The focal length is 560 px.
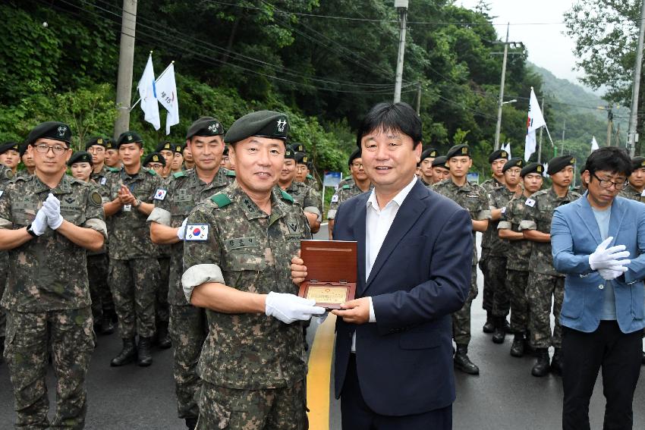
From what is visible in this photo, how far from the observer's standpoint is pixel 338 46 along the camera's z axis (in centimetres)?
3259

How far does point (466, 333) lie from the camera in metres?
5.64

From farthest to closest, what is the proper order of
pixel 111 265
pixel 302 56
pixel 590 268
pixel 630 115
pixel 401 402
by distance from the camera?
1. pixel 302 56
2. pixel 630 115
3. pixel 111 265
4. pixel 590 268
5. pixel 401 402

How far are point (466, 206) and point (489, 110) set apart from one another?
49.6m

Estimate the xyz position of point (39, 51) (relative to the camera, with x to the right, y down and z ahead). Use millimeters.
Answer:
(-7281, -4222, 14398)

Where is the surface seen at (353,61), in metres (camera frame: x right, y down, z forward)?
(1.90, -9.47, 34.53)

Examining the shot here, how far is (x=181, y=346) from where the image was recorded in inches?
158

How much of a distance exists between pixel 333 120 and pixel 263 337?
107ft

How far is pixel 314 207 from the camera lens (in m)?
6.50

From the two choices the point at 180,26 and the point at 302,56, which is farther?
the point at 302,56

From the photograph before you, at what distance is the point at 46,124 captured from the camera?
3721 mm

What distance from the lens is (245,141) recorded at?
2602 mm

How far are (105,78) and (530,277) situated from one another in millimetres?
16208

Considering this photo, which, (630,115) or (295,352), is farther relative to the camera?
(630,115)

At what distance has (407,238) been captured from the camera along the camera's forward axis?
7.76ft

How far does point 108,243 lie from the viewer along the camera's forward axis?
255 inches

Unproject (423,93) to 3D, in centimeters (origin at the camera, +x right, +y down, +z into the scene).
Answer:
(743, -897, 4131)

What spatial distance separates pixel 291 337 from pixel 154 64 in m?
20.0

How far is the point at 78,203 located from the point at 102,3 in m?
17.1

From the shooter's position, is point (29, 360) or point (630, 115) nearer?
point (29, 360)

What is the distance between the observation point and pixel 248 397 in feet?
8.38

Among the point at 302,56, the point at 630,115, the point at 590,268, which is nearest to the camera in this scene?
the point at 590,268

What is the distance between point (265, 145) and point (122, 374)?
357 cm
